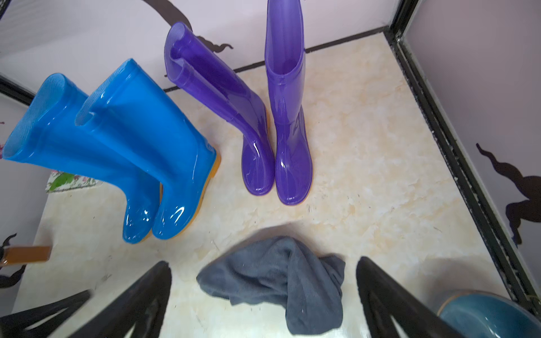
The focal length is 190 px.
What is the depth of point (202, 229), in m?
0.463
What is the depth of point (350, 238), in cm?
38.7
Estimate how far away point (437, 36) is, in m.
0.452
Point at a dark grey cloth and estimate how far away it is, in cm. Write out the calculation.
Position in the image: (273, 271)
Endpoints: (227, 254), (342, 308)
Apparent size = √((342 − 227)² + (308 − 254)²) = 127 px
Physical size ≈ 23.2 cm
Depth = focal length × physical size / apparent size = 190 × 23.2 / 127 = 34.7 cm
